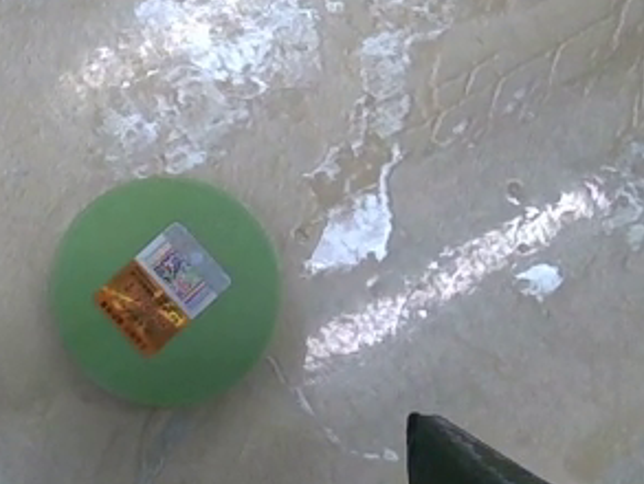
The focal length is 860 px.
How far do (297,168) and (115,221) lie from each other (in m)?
0.047

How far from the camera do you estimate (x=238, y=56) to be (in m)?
0.198

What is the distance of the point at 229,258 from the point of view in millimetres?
182

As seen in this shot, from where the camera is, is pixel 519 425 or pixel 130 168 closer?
pixel 130 168

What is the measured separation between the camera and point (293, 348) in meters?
0.204

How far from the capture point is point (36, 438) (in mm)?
192

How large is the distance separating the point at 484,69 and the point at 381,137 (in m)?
0.029

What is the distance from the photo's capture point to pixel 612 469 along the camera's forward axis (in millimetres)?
223

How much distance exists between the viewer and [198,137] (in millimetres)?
197

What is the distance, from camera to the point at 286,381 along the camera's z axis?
20.4cm

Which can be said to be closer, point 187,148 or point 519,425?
point 187,148

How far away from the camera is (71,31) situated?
18.9 cm

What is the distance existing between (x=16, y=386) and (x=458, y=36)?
13.1cm

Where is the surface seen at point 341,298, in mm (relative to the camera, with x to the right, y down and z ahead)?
(4, 13, 206)

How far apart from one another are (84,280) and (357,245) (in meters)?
0.065

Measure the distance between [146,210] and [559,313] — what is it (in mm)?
105

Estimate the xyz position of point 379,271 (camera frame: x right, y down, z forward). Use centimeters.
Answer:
(1.3, 0.7, 20.7)

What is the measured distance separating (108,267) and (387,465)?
0.280 ft

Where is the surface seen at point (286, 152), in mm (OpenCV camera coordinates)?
(-9, -20, 201)

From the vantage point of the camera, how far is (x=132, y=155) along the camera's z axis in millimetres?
194

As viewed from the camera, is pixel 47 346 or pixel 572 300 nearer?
pixel 47 346
